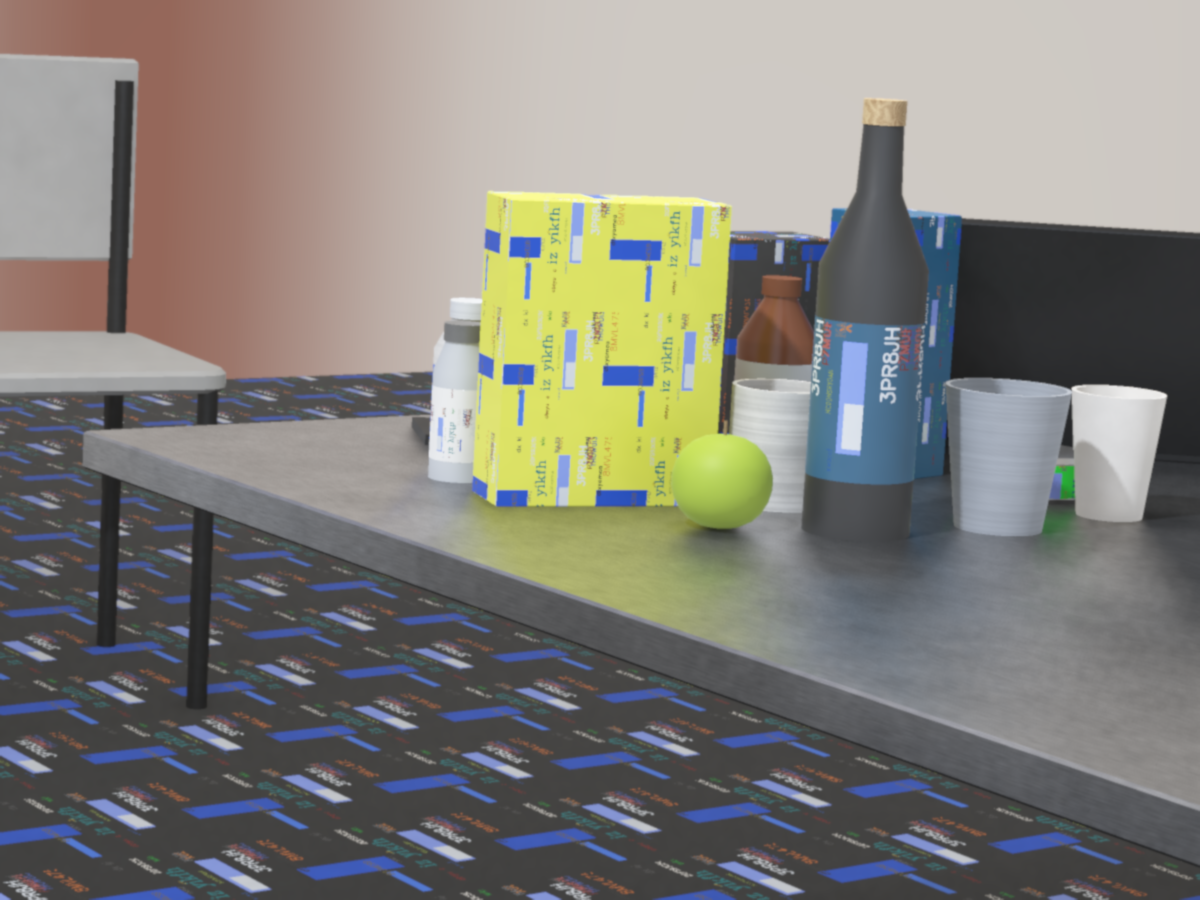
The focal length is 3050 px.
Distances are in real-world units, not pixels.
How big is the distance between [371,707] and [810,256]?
1876 millimetres

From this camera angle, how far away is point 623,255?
7.053 ft

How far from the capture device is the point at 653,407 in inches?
85.67

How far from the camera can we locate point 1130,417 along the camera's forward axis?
87.18 inches

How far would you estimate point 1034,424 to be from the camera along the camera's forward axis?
2.130 metres

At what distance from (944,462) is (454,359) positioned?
0.460 m

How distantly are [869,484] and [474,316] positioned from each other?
0.381m

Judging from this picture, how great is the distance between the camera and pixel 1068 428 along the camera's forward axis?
99.62 inches

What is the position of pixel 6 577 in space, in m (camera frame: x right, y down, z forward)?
(-0.950, 0.204, 4.881)

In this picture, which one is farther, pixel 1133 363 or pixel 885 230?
pixel 1133 363

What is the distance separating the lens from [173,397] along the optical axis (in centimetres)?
693.8

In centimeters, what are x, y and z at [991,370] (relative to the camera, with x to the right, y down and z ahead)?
(32.1, -6.5, 249.9)

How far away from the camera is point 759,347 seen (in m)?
2.294

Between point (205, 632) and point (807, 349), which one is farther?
point (205, 632)

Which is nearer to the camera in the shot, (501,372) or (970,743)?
(970,743)

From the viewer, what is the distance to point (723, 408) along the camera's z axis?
2.414m

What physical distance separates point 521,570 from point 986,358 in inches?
27.06
